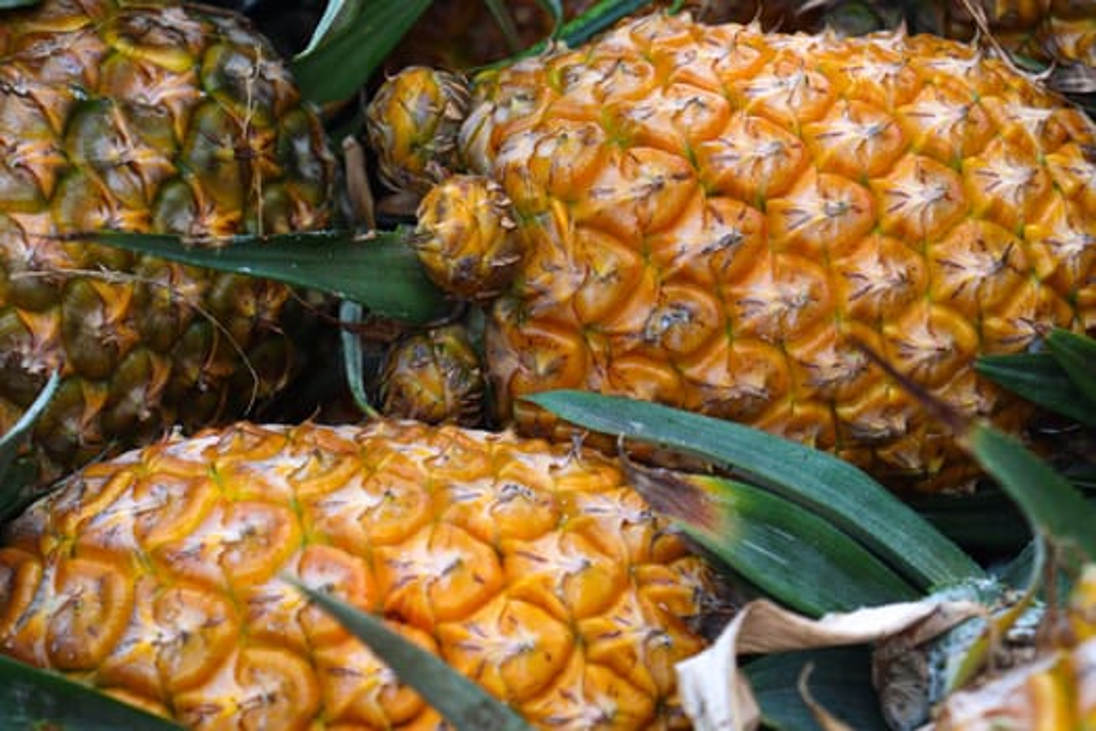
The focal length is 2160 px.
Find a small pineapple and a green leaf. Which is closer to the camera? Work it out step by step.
Small pineapple: at (435, 379), depth ≈ 66.8 cm
Green leaf: at (783, 479), depth ≈ 58.6 cm
Compare the depths: 58.6 < 66.8
Closer: green leaf
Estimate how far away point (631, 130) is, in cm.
64.9
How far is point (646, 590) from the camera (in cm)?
59.8
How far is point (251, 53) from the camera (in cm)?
68.8
